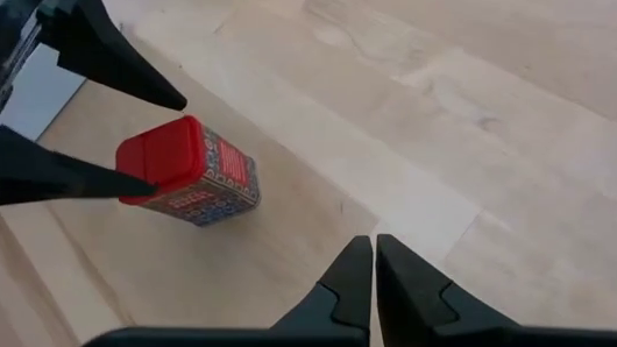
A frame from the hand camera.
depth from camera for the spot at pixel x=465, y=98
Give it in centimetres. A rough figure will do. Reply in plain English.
The camera is separated from the spot at pixel x=465, y=98 by 27 cm.
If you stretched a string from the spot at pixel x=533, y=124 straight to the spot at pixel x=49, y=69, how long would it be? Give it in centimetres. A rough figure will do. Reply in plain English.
distance from the spot at pixel x=533, y=124 to the spot at pixel x=49, y=69 is roughly 44 cm
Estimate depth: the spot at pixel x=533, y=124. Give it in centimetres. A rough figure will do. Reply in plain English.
The spot at pixel x=533, y=124 sits 24 cm from the camera.
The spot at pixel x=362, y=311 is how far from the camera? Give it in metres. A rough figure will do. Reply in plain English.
The distance from the camera to the spot at pixel x=362, y=311 is 0.06 m.
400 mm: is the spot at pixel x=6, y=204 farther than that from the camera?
No.
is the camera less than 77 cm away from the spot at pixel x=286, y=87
Yes.
